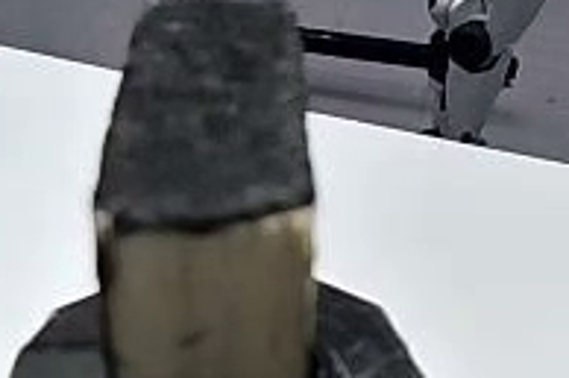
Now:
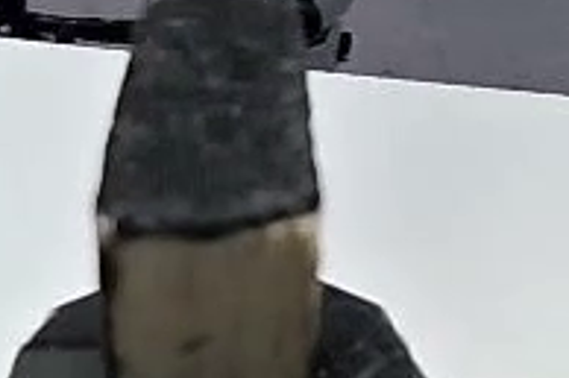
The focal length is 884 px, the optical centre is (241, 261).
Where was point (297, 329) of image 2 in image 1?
on the gripper
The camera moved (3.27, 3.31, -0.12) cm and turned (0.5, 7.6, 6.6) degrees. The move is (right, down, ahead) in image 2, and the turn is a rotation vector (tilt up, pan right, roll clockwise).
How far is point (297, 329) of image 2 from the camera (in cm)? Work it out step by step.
Match in image 1: it moves with the camera, so can't triangulate
Depth ~ 5.7 cm
